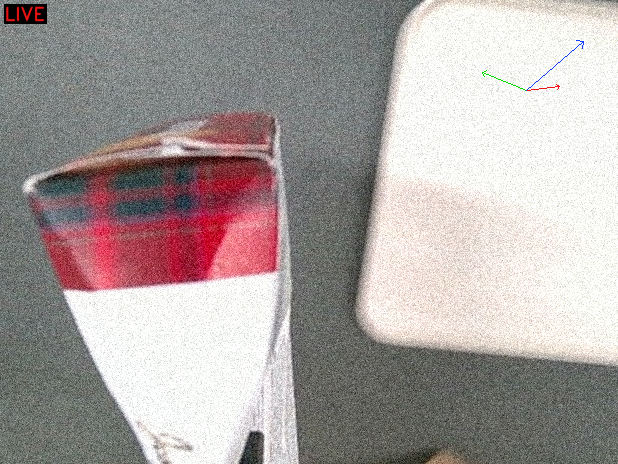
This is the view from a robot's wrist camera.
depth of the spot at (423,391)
About 50.8 centimeters

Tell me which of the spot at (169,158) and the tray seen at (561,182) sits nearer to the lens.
The spot at (169,158)

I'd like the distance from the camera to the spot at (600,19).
About 42.4 centimeters

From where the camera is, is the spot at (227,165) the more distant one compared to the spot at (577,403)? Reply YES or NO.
NO

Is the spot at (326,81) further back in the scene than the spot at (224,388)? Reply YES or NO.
YES

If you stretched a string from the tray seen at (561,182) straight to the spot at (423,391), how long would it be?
About 20.4 centimeters

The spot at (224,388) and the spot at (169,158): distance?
About 3.9 centimeters

